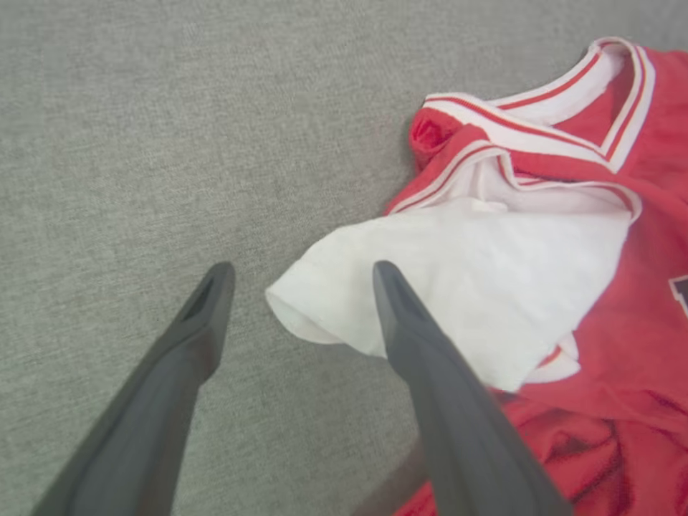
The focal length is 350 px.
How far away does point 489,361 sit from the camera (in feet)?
0.380

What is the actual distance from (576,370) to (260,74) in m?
0.184

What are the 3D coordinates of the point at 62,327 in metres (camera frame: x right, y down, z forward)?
(-0.108, 0.027, 0.125)

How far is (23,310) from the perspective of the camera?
0.122 m

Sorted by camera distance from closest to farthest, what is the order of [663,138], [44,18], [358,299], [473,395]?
[473,395], [358,299], [44,18], [663,138]

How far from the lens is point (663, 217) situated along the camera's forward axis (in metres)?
0.149

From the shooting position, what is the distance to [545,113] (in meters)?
0.200

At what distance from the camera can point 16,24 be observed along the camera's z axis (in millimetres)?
143

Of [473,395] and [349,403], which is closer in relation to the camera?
[473,395]

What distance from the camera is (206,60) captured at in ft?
0.525

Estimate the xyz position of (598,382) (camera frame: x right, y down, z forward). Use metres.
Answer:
(0.095, 0.047, 0.137)

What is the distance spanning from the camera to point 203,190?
147mm

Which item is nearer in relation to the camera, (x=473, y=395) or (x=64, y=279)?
(x=473, y=395)

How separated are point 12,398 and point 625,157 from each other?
31.9cm

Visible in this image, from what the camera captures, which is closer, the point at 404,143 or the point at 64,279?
the point at 64,279

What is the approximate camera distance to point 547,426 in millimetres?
141

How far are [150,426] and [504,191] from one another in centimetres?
14.6

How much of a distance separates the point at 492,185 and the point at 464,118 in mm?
38

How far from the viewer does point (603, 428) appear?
139 mm

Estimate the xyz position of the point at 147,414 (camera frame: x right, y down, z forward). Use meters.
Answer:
(-0.035, 0.028, 0.059)

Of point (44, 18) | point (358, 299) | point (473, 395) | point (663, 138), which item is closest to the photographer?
point (473, 395)

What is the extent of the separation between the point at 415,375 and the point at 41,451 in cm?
14.0

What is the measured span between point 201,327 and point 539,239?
119 mm
